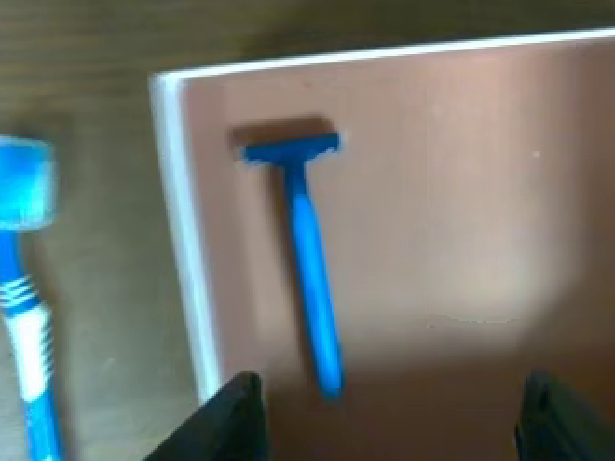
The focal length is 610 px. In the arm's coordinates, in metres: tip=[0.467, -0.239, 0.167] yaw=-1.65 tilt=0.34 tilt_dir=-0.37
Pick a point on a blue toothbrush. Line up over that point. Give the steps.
Blue toothbrush: pixel (10, 159)
Going straight down, the gripper lands at: (355, 213)
Offset right in the picture ~ -0.138 m
Offset up in the picture ~ 0.024 m
Picture right, in the arm's axes = (cos(yaw), sin(yaw)) = (cos(-1.65), sin(-1.65)) = (-0.079, -0.997)
Picture up, in the arm's axes = (-sin(yaw), cos(yaw)) = (0.997, -0.079)
Move = offset right * picture right + offset up * picture up = -0.138 * (-0.079, -0.997) + 0.024 * (0.997, -0.079) = (0.035, 0.136) m
New position = tip + move = (0.467, -0.239) + (0.035, 0.136) = (0.502, -0.103) m
Length of the move = sqrt(0.035**2 + 0.136**2) = 0.140 m
Lined up already (within 0.02 m)? 0.140 >= 0.02, so no
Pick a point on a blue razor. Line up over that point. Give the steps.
Blue razor: pixel (287, 152)
Going straight down, the gripper lands at: (355, 213)
Offset right in the picture ~ -0.029 m
Offset up in the picture ~ 0.027 m
Picture right, in the arm's axes = (cos(yaw), sin(yaw)) = (cos(-1.65), sin(-1.65)) = (-0.079, -0.997)
Picture up, in the arm's axes = (-sin(yaw), cos(yaw)) = (0.997, -0.079)
Move = offset right * picture right + offset up * picture up = -0.029 * (-0.079, -0.997) + 0.027 * (0.997, -0.079) = (0.029, 0.027) m
New position = tip + move = (0.467, -0.239) + (0.029, 0.027) = (0.496, -0.212) m
Length of the move = sqrt(0.029**2 + 0.027**2) = 0.040 m
Lined up already (within 0.02 m)? 0.040 >= 0.02, so no
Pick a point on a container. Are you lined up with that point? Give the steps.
Container: pixel (573, 193)
Going straight down, the gripper lands at: (355, 213)
Offset right in the picture ~ 0.099 m
Offset up in the picture ~ 0.009 m
Picture right, in the arm's axes = (cos(yaw), sin(yaw)) = (cos(-1.65), sin(-1.65)) = (-0.079, -0.997)
Picture up, in the arm's axes = (-sin(yaw), cos(yaw)) = (0.997, -0.079)
Move = offset right * picture right + offset up * picture up = 0.099 * (-0.079, -0.997) + 0.009 * (0.997, -0.079) = (0.001, -0.099) m
New position = tip + move = (0.467, -0.239) + (0.001, -0.099) = (0.468, -0.338) m
Length of the move = sqrt(0.001**2 + (-0.099)**2) = 0.099 m
Lined up (within 0.02 m)? 0.099 >= 0.02, so no
